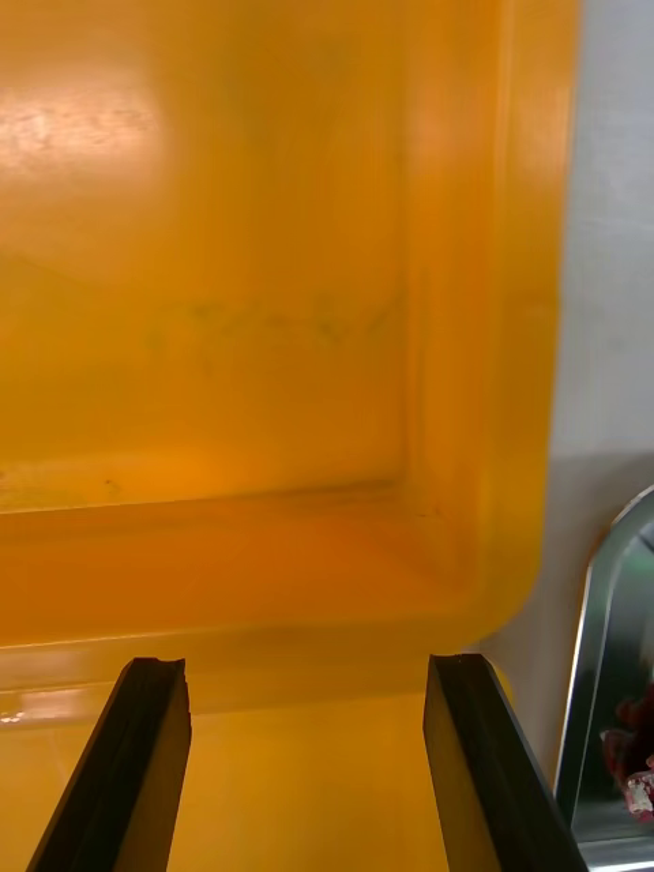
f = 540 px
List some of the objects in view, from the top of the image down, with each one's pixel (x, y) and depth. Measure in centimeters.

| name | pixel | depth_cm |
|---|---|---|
| yellow plastic bin | [278, 278] | 17.4 |
| silver metal tray | [613, 661] | 23.8 |

